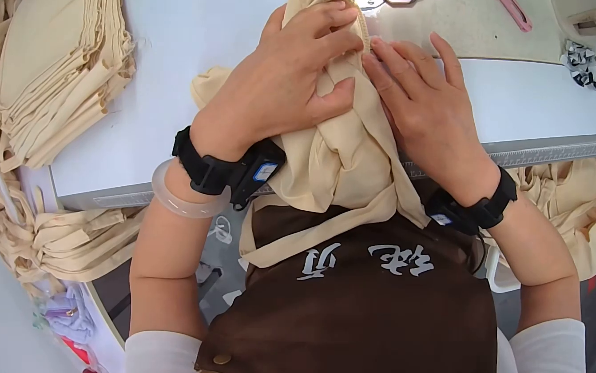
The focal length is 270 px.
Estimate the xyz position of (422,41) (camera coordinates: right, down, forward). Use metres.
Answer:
(0.123, -0.145, 0.225)

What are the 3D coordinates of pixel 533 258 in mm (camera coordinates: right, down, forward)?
(248, 81, 204)

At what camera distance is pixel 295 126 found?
0.699 feet

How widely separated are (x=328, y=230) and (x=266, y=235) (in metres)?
0.196

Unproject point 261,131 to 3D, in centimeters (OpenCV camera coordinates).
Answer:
(-2.8, -4.2, 20.8)

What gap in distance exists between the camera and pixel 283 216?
1.427 ft

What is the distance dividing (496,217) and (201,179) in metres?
0.268

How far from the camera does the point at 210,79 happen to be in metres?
0.232

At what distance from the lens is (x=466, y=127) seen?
0.199 metres

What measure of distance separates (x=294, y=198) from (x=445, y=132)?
0.147 m

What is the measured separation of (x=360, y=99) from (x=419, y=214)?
0.473ft

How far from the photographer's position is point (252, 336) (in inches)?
7.48

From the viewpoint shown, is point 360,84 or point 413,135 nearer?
point 413,135

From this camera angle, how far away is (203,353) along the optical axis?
7.05 inches

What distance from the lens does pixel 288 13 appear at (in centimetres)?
21.0

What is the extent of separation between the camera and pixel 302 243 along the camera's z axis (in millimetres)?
296

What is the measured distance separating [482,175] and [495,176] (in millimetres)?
18

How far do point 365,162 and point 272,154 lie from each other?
0.272 ft

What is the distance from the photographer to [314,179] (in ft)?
0.743
